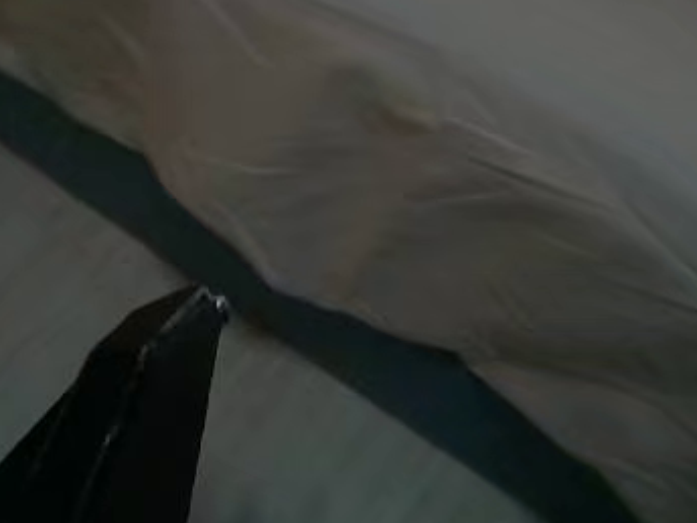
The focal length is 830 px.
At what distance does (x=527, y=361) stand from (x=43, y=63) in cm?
39.6

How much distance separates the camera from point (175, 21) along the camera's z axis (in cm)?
45.9

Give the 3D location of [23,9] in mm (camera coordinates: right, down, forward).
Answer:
(-217, -170, 561)

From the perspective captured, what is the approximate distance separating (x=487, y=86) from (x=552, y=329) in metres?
0.14

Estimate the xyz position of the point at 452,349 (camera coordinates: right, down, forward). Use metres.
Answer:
(0.066, 0.055, 0.519)

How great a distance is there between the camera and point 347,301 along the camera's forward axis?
0.52 m

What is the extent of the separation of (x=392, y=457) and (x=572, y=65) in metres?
0.42

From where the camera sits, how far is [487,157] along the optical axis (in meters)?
0.40

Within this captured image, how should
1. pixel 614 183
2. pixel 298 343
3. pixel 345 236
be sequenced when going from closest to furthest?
pixel 614 183 < pixel 345 236 < pixel 298 343

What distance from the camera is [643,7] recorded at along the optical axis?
40.3 cm

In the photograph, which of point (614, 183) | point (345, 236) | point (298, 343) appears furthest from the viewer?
point (298, 343)

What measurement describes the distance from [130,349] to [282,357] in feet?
2.17

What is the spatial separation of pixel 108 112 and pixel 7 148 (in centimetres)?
33.4

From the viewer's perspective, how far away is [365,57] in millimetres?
402

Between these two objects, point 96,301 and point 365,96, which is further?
point 96,301

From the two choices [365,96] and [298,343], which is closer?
[365,96]

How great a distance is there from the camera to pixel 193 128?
490 millimetres

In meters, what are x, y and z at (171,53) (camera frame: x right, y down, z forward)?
(-0.101, -0.119, 0.475)

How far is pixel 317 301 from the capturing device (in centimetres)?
53.6

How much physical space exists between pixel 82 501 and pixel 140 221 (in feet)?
2.34

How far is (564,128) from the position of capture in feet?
1.23

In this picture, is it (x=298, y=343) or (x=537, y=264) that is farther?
(x=298, y=343)

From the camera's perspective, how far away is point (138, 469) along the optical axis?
82 mm
